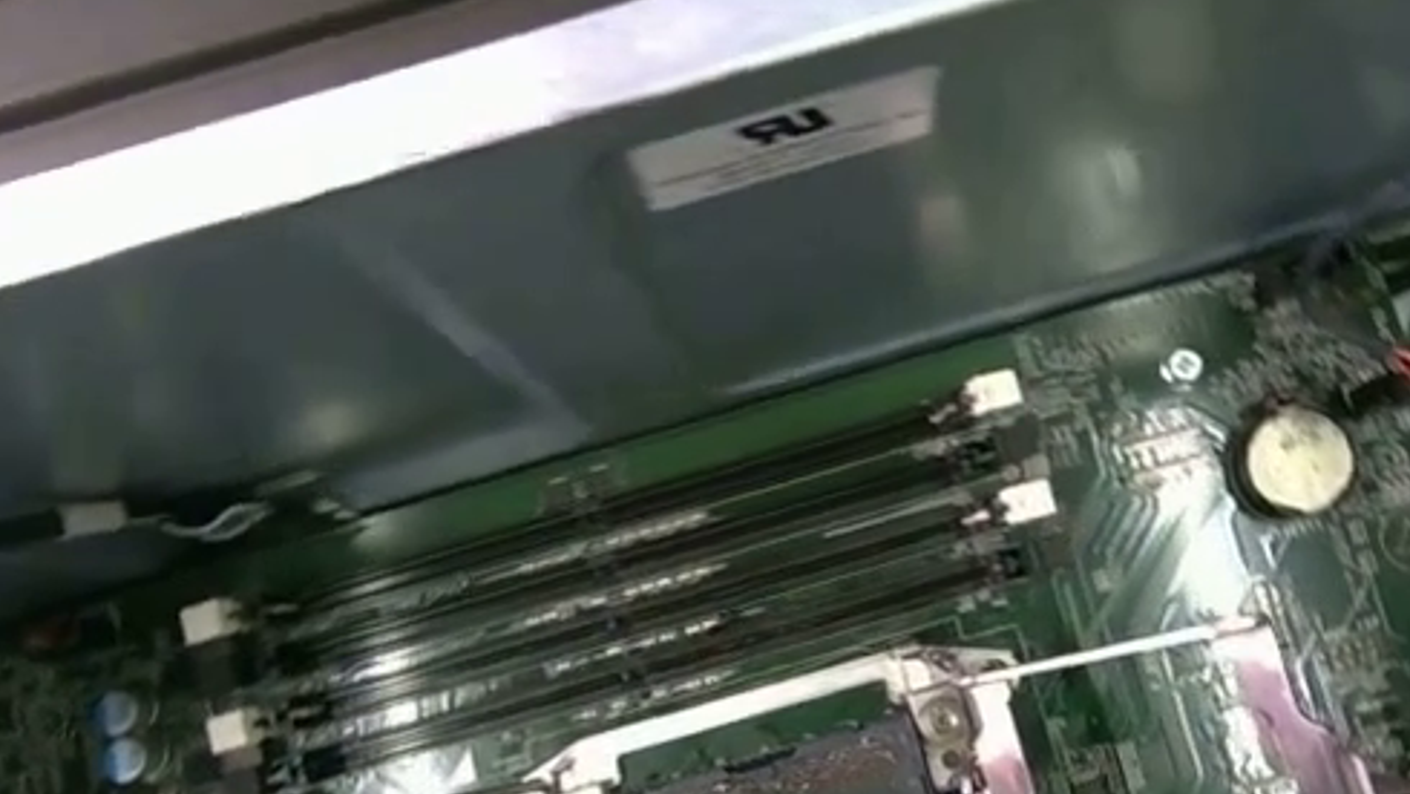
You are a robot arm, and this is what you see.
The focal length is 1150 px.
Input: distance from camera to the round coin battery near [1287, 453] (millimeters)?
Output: 213 mm
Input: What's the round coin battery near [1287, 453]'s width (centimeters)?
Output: 2.4 cm
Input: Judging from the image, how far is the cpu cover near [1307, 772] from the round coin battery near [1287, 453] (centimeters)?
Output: 7.0 cm
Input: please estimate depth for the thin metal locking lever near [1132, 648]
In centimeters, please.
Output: 21.7 cm
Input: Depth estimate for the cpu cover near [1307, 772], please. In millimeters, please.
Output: 167 mm
